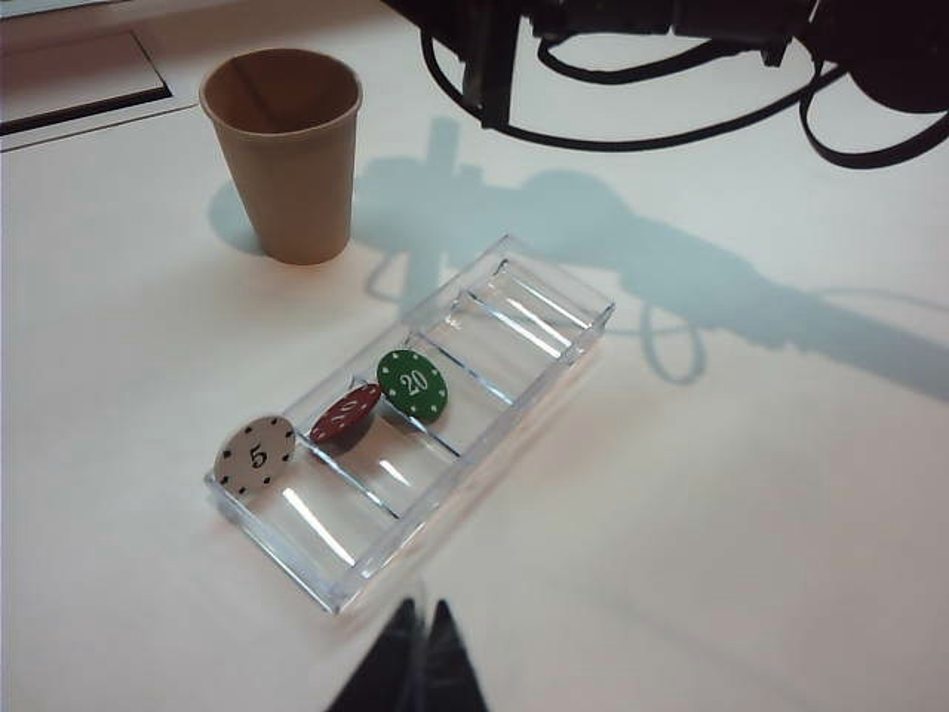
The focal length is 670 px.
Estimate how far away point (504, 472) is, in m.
0.319
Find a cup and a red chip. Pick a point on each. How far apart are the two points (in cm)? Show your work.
Cup: at (286, 149), depth ≈ 31.1 cm
Red chip: at (344, 417), depth ≈ 29.8 cm
Difference across the image ≈ 12.6 cm
Depth difference = 31.1 − 29.8 = 1.3 cm
Total distance = √(difference across the image² + depth difference²) = √(12.6² + 1.3²) = 12.7 cm
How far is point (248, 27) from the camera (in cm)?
52.3
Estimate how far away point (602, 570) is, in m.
0.296
